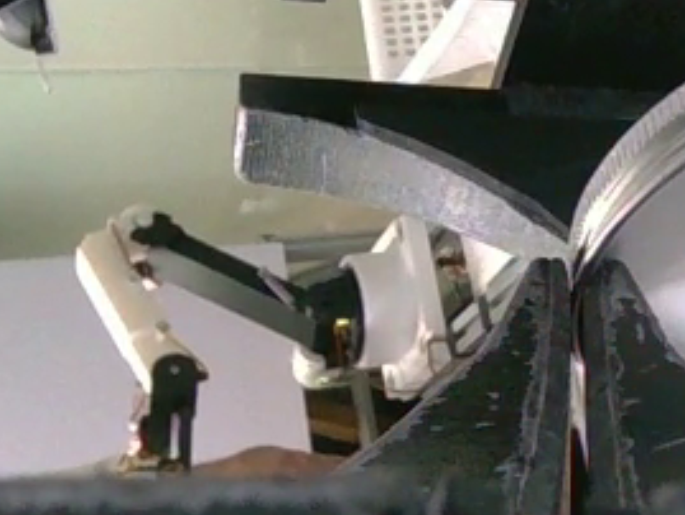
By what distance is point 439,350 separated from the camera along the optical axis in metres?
1.022

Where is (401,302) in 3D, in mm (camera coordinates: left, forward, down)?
(-60, 1061, 41)

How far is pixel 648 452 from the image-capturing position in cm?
7.9

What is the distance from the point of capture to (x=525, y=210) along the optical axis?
0.638 ft

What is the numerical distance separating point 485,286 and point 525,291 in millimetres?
877

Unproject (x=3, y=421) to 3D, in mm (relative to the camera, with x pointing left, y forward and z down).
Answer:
(521, 1945, 254)

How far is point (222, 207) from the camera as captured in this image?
6.945 ft

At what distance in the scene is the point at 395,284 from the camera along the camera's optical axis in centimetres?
107.0

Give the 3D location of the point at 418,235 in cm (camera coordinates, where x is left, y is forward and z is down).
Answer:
(-7.7, 107.2, -2.2)

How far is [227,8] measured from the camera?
1.701 m

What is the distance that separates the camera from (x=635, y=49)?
210 mm

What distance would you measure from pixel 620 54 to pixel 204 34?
1.581 meters

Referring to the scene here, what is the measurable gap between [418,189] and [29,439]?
5.953 ft

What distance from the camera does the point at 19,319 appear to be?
2.020 meters

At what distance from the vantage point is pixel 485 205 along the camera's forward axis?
201 millimetres
